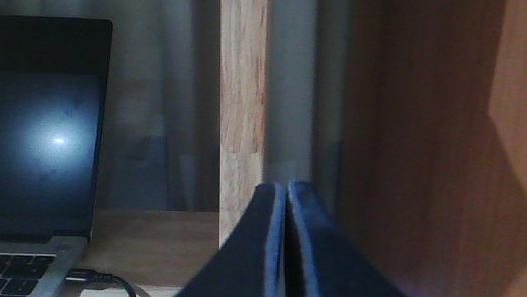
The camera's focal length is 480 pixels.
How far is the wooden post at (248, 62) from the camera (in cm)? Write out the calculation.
Real span: about 2.2 cm
Endpoints: (220, 62), (266, 62)
Span in pixels = 266 - 220 = 46 px
Depth = focal length * real span / span in pixels = 480 * 2.2 / 46 = 23.0 cm
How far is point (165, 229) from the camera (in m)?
0.479
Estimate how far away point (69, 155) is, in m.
0.471
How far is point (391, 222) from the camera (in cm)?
51.4
